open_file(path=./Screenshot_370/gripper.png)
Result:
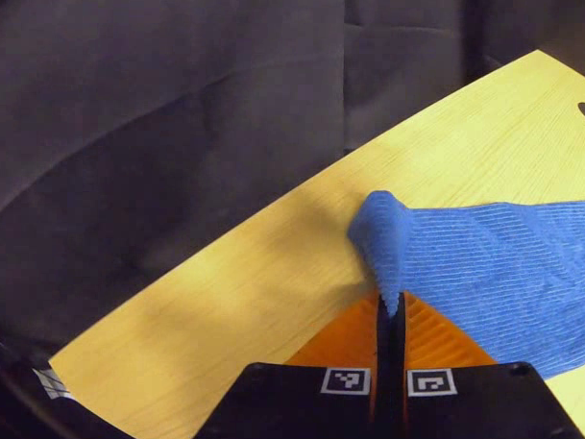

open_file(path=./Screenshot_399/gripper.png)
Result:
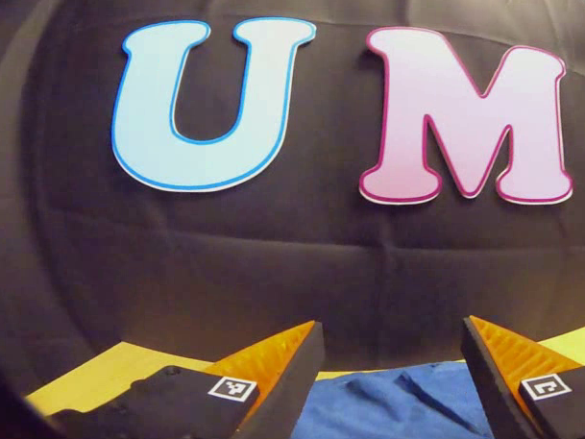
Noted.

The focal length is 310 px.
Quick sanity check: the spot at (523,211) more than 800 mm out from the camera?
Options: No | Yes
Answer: No
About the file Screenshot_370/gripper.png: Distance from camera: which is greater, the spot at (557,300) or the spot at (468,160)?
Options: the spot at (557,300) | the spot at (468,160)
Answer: the spot at (468,160)
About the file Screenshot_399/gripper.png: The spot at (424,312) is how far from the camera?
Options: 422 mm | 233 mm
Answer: 422 mm
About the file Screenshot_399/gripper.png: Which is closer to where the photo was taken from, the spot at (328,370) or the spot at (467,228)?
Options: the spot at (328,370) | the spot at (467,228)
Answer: the spot at (467,228)
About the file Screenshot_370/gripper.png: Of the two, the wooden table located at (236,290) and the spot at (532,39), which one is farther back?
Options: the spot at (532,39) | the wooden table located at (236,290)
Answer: the spot at (532,39)
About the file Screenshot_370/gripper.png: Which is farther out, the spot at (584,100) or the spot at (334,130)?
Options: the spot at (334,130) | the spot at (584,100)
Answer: the spot at (334,130)
